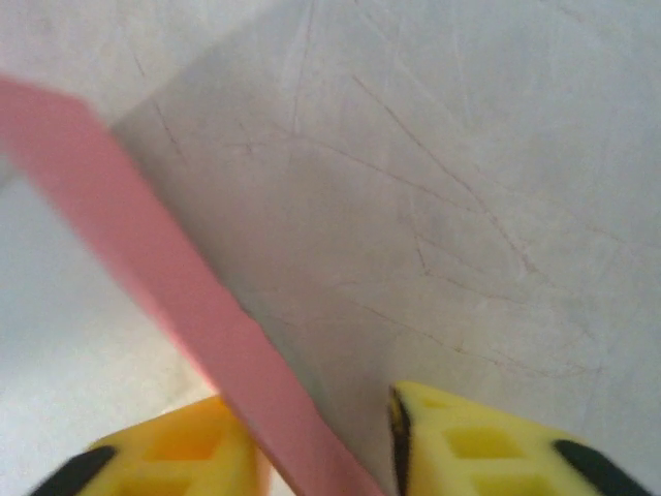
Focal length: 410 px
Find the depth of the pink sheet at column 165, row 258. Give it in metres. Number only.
0.08
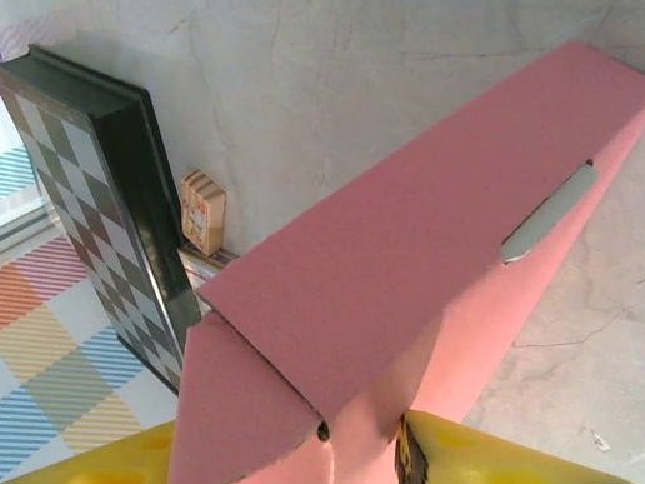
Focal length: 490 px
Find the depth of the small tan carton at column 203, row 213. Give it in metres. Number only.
0.32
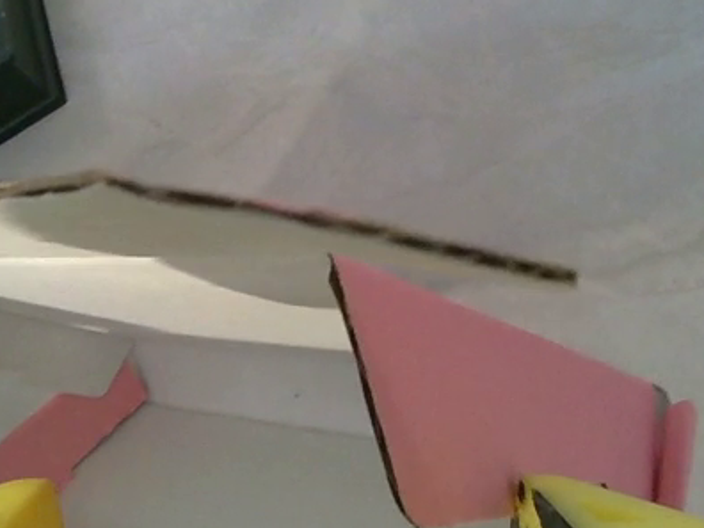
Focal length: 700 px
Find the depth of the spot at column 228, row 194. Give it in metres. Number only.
0.31
